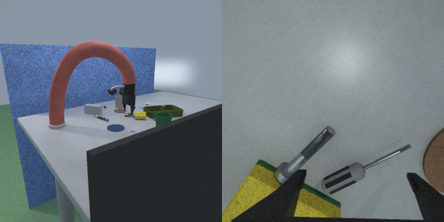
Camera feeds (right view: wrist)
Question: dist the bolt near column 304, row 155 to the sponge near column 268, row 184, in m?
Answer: 0.038 m

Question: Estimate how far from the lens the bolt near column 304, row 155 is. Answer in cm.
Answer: 15.9 cm

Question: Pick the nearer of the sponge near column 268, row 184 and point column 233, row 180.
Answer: the sponge near column 268, row 184

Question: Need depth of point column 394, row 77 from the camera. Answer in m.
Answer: 0.146 m

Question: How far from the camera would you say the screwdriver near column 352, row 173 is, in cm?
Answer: 16.2 cm

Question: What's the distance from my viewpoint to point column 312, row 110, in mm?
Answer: 159 mm

